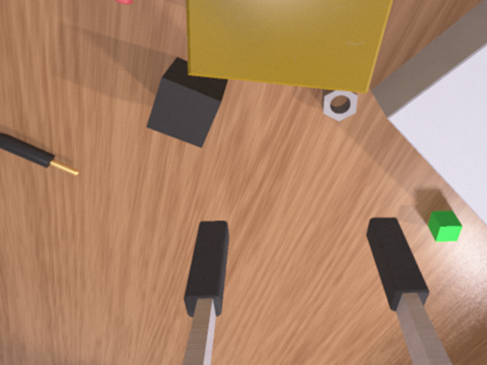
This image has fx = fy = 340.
> Should the jaws be shifted right to match up with the plug?
no
> How far must the fingertips go to be at the cube located at (186, 104)?
Around 0.098m to the cube located at (186, 104).
> Relative to the hand, does the cube located at (445, 226) fall on the left or right?
I'd say right.
> Can you tell me the distance from the gripper's fingers to the nut?
Roughly 0.115m.
> Determine whether the surface at (316, 276) is positioned to the right of the gripper in the frame.
yes
